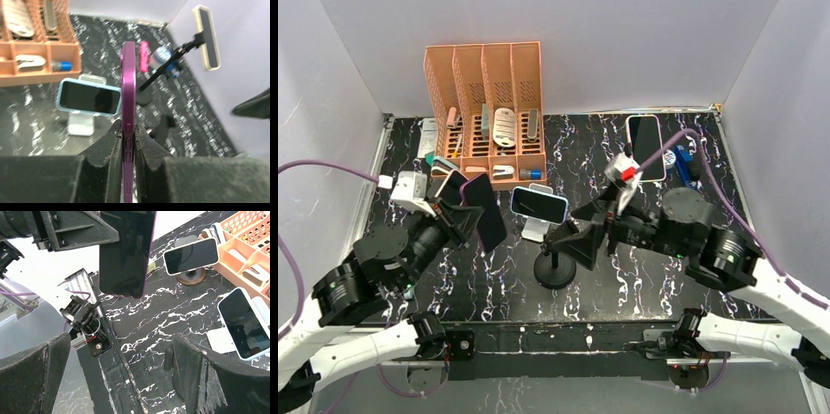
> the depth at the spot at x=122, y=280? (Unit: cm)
26.7 cm
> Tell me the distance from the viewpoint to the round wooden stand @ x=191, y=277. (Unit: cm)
59.9 cm
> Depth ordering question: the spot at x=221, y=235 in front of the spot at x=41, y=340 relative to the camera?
Yes
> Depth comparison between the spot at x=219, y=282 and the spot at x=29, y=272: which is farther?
The spot at x=219, y=282
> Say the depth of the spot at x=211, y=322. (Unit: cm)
50.8 cm
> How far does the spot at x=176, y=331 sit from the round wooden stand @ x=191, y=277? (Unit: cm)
19.5 cm
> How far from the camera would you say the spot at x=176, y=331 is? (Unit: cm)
52.4 cm
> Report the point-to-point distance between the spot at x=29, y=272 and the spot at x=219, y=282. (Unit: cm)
54.9 cm
